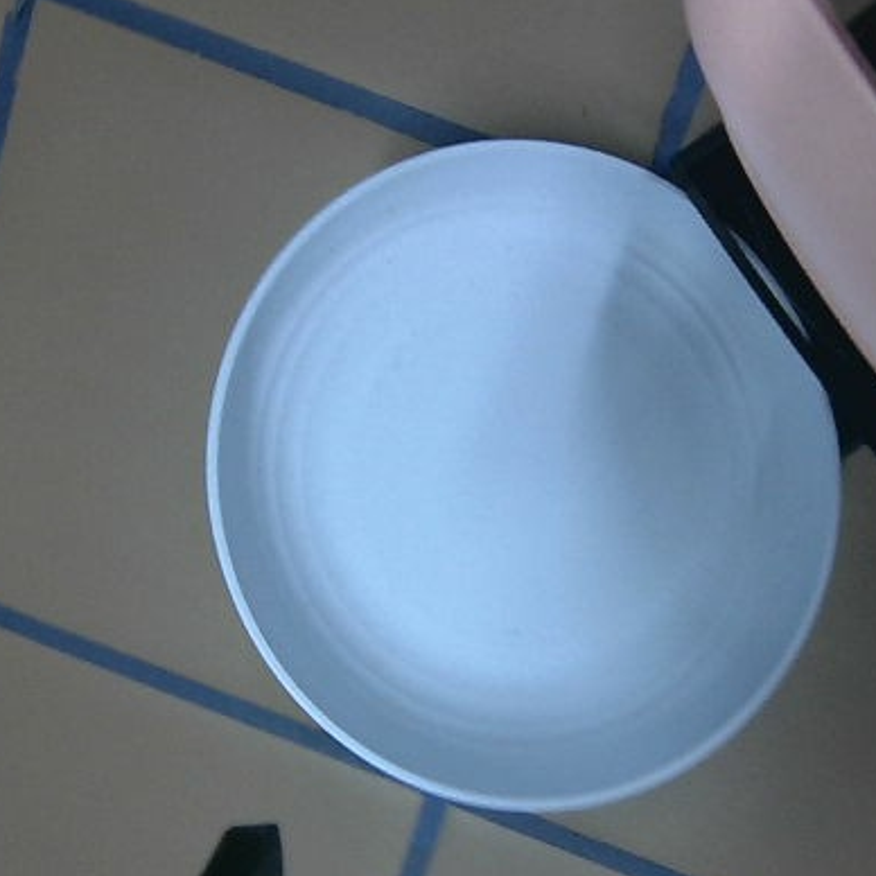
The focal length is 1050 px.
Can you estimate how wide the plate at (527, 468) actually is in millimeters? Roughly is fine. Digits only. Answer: 193
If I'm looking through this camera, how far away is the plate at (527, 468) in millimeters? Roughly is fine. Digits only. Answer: 366
